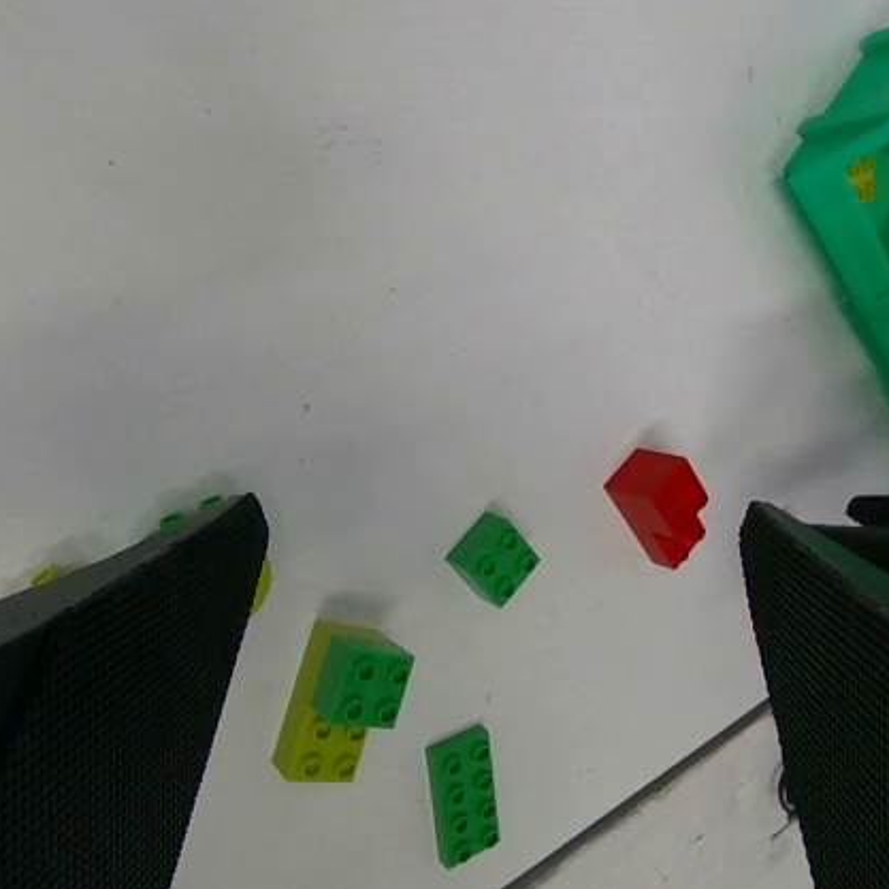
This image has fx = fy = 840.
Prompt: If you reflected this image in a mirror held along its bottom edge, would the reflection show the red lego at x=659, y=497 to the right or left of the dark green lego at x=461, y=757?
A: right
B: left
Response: A

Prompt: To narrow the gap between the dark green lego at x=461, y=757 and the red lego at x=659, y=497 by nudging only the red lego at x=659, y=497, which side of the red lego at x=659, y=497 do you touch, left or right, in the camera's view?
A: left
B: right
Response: B

